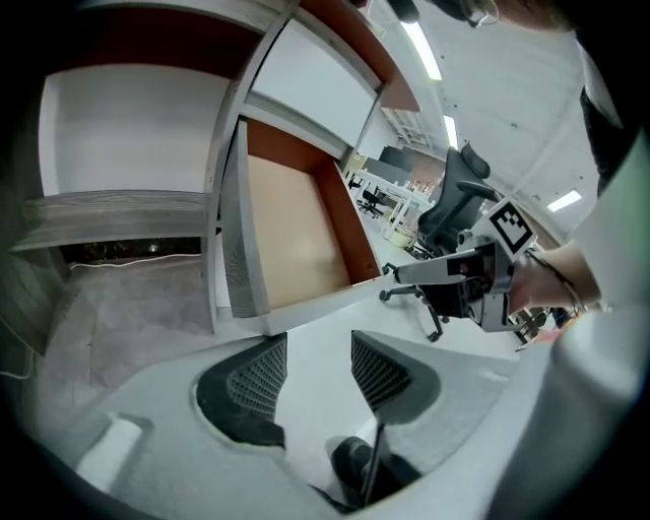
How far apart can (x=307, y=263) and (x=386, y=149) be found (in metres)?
2.930

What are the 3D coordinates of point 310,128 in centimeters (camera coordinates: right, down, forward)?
(-2.2, -20.0, 19.4)

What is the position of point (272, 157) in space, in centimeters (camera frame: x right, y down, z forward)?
(-9.0, -17.3, 22.9)

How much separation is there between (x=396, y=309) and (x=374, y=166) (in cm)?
232.8

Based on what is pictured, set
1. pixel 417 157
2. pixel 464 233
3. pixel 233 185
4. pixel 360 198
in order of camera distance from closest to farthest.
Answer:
pixel 233 185
pixel 464 233
pixel 360 198
pixel 417 157

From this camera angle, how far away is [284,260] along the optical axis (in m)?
0.191

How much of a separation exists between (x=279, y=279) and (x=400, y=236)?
2.389m

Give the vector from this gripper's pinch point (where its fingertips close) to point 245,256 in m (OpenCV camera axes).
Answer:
(-0.071, -0.054, 0.004)

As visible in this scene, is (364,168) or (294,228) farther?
(364,168)

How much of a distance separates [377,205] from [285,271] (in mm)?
4162

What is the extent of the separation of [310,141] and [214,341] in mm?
584

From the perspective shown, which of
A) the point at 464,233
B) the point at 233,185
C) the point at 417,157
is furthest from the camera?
the point at 417,157

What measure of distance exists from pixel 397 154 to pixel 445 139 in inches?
112.45

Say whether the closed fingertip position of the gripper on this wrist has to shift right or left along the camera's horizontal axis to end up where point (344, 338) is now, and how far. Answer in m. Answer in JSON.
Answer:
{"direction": "right", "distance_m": 0.076}

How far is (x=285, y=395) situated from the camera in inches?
13.68

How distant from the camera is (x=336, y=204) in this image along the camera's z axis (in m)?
0.267

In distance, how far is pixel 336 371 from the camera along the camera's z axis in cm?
46.7

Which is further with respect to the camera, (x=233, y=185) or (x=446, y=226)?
(x=446, y=226)

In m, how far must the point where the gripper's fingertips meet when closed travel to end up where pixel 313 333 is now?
0.518

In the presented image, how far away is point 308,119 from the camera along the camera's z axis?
0.584 ft

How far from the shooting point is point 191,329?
0.367m

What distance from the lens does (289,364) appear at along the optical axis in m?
0.431

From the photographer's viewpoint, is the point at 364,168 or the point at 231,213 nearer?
the point at 231,213

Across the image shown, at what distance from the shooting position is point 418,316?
912 mm

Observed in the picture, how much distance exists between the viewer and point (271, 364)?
84 mm

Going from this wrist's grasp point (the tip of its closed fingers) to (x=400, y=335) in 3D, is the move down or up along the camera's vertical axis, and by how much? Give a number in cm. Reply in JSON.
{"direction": "down", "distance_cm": 36.6}

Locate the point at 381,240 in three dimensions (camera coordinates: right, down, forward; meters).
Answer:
(0.837, -0.258, 2.168)
